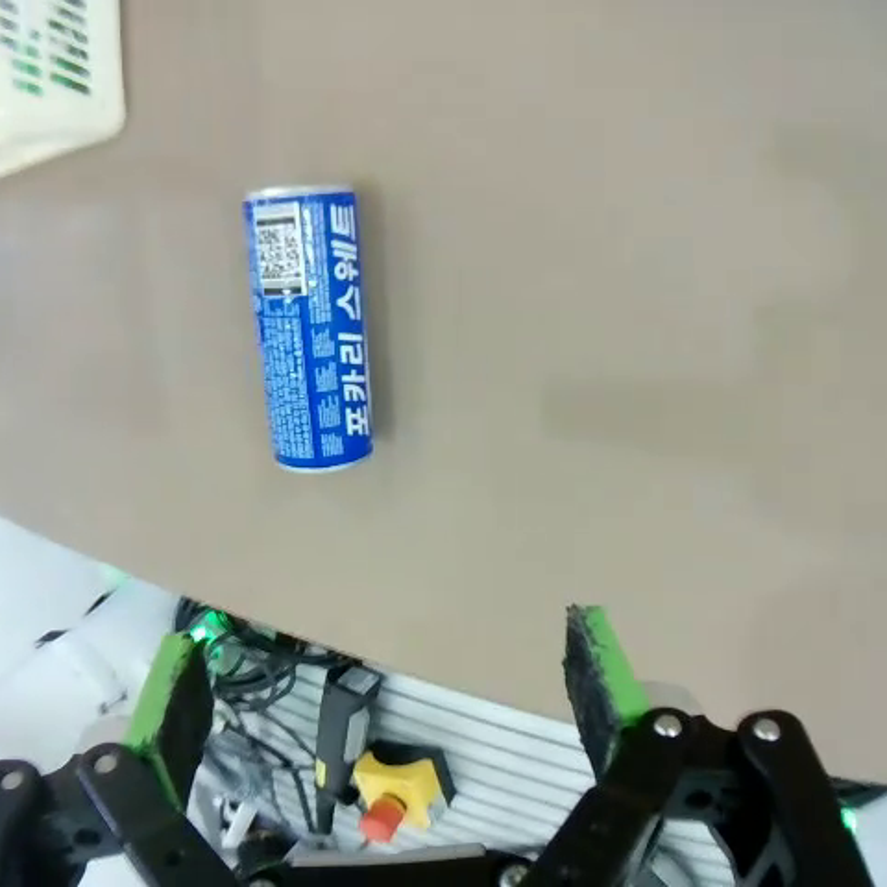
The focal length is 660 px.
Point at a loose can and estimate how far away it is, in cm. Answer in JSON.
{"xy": [309, 326], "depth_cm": 30.4}
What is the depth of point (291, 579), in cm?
43.8
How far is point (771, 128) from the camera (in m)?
0.21
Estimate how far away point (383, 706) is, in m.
0.65
